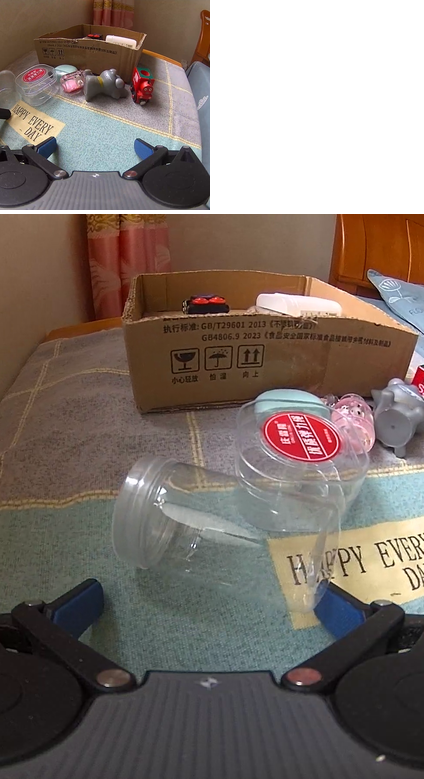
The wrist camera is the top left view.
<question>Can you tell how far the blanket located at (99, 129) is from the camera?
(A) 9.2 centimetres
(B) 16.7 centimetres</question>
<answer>B</answer>
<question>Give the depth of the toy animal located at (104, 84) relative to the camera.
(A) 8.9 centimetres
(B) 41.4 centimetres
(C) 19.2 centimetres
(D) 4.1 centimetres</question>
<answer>C</answer>
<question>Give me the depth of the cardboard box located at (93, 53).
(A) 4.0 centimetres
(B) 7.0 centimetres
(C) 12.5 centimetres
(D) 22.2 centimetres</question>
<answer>D</answer>
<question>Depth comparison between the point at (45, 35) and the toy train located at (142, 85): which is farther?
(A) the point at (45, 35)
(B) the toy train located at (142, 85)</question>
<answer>A</answer>
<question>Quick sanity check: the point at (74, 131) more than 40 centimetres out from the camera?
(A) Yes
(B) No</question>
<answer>B</answer>
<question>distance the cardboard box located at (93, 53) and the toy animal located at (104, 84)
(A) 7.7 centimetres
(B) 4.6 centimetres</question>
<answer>A</answer>
